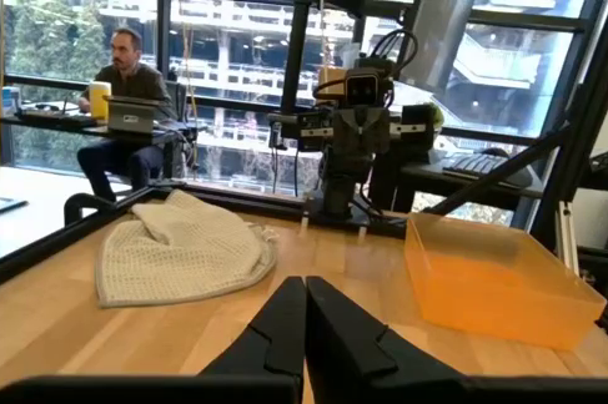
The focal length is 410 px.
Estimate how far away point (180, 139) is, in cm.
240.3
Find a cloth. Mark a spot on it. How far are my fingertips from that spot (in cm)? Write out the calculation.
Where the fingertips would meet: pixel (304, 299), depth ~ 11.0 cm
Cloth: pixel (184, 254), depth ~ 54.1 cm
Ahead = object depth - fingertip depth = 54.1 - 11.0 = 43.1 cm
Right of the fingertips ~ -12.1 cm
Down from the fingertips ~ 1.6 cm
Total distance = sqrt(ahead**2 + right**2 + down**2) = sqrt(43.1**2 + (-12.1)**2 + 1.6**2) = 44.8 cm
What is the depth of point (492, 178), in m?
0.696
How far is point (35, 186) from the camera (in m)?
3.737
